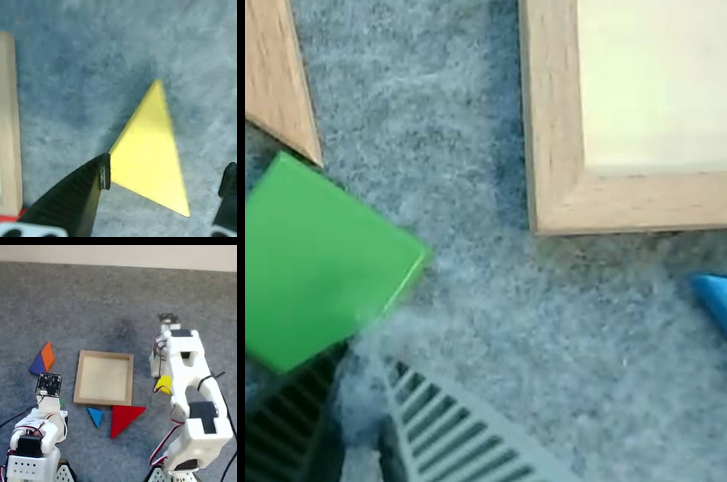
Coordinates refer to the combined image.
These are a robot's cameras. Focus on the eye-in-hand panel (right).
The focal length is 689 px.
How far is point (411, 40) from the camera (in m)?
0.142
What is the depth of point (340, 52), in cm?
14.3
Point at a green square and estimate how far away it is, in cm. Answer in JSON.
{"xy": [303, 264], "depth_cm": 12.9}
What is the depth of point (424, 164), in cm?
13.9
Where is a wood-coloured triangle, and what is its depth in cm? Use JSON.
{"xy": [255, 56], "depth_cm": 13.4}
